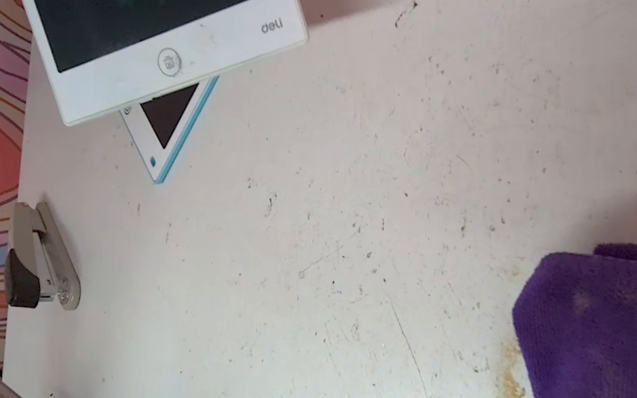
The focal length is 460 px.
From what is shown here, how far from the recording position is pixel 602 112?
0.202 meters

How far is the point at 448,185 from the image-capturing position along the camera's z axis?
24.8 centimetres

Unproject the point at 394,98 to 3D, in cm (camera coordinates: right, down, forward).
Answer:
(4.6, -5.6, 27.9)

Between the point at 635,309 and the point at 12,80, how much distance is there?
2.650ft

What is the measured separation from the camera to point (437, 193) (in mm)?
252

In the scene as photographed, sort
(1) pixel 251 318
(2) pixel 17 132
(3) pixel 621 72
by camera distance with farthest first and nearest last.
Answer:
(2) pixel 17 132 > (1) pixel 251 318 > (3) pixel 621 72

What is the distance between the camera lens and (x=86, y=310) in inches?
19.79

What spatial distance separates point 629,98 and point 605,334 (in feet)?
0.343

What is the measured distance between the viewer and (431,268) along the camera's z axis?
0.249 m

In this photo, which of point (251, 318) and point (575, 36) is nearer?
point (575, 36)

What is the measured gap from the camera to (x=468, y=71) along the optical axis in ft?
0.814

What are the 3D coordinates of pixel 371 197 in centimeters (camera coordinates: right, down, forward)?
(3.3, -0.1, 28.0)

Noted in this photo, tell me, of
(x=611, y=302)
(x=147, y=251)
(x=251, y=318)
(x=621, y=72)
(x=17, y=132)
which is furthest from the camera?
(x=17, y=132)

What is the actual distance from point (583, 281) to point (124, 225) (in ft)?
1.378

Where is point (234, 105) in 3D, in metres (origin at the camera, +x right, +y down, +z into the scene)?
(-0.064, -0.068, 0.378)

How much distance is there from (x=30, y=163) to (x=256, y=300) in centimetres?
47.1

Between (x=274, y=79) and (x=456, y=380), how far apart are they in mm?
231

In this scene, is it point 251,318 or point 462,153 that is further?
point 251,318

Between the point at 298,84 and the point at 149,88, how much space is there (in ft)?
0.350

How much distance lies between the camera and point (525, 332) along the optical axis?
172 millimetres

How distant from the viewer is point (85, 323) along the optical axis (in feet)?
1.649

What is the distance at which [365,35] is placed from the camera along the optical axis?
298mm

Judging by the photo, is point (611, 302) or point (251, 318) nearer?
point (611, 302)
